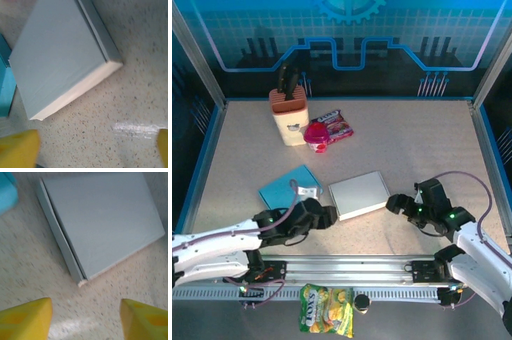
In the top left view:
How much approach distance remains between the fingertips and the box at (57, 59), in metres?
0.097m

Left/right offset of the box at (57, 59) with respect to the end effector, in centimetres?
4.9cm left

